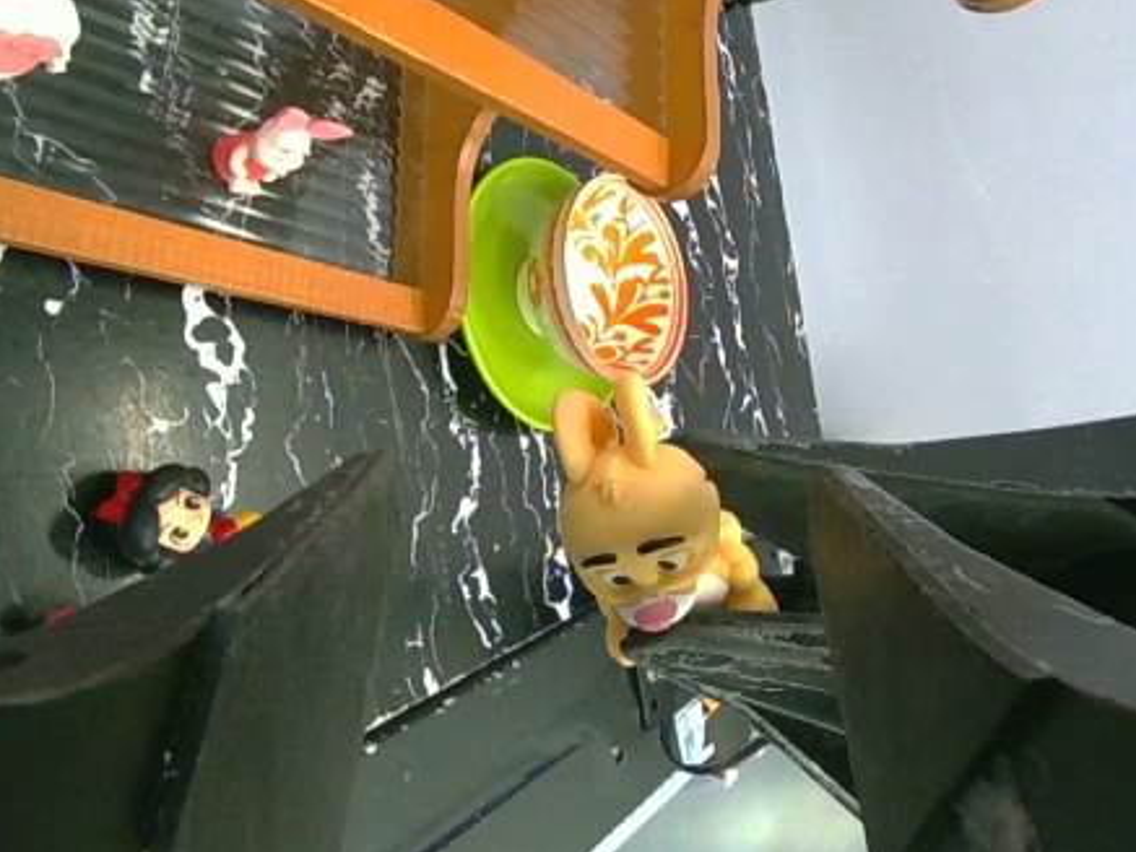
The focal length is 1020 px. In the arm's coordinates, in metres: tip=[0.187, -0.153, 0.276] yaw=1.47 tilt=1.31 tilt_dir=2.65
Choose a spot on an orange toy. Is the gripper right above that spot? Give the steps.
Orange toy: pixel (653, 546)
Going straight down, the gripper lands at: (606, 465)
Gap right in the picture ≈ -0.001 m
Gap up in the picture ≈ -0.012 m
Picture right, in the arm's axes = (cos(yaw), sin(yaw)) = (cos(1.47), sin(1.47)) = (0.101, 0.995)
Picture up, in the arm's axes = (-sin(yaw), cos(yaw)) = (-0.995, 0.101)
Move = gap right × picture right + gap up × picture up = -0.001 × (0.101, 0.995) + (-0.012) × (-0.995, 0.101) = (0.012, -0.002) m
New position = tip + move = (0.187, -0.153) + (0.012, -0.002) = (0.199, -0.155) m
Distance to move = √(0.012² + (-0.002)²) = 0.012 m
Lined up (within 0.02 m)? 0.012 < 0.02, so yes
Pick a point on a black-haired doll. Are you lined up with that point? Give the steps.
Black-haired doll: pixel (162, 518)
Going straight down, the gripper lands at: (606, 465)
Gap right in the picture ≈ 0.078 m, after correcting for the viewing angle (in raw pixels, the point is left of the landing spot)
Gap up in the picture ≈ 0.002 m
Picture right, in the arm's axes = (cos(yaw), sin(yaw)) = (cos(1.47), sin(1.47)) = (0.101, 0.995)
Picture up, in the arm's axes = (-sin(yaw), cos(yaw)) = (-0.995, 0.101)
Move = gap right × picture right + gap up × picture up = 0.078 × (0.101, 0.995) + 0.002 × (-0.995, 0.101) = (0.006, 0.078) m
New position = tip + move = (0.187, -0.153) + (0.006, 0.078) = (0.193, -0.075) m
Distance to move = √(0.006² + 0.078²) = 0.078 m
Lined up (within 0.02 m)? 0.078 ≥ 0.02, so no
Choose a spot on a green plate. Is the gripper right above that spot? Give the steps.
Green plate: pixel (526, 375)
Going straight down, the gripper lands at: (606, 465)
Gap right in the picture ≈ 0.290 m, after correcting for the viewing angle (in raw pixels, the point is left of the landing spot)
Gap up in the picture ≈ 0.090 m
Picture right, in the arm's axes = (cos(yaw), sin(yaw)) = (cos(1.47), sin(1.47)) = (0.101, 0.995)
Picture up, in the arm's axes = (-sin(yaw), cos(yaw)) = (-0.995, 0.101)
Move = gap right × picture right + gap up × picture up = 0.290 × (0.101, 0.995) + 0.090 × (-0.995, 0.101) = (-0.060, 0.298) m
New position = tip + move = (0.187, -0.153) + (-0.060, 0.298) = (0.127, 0.145) m
Distance to move = √((-0.060)² + 0.298²) = 0.304 m
Lined up (within 0.02 m)? 0.304 ≥ 0.02, so no
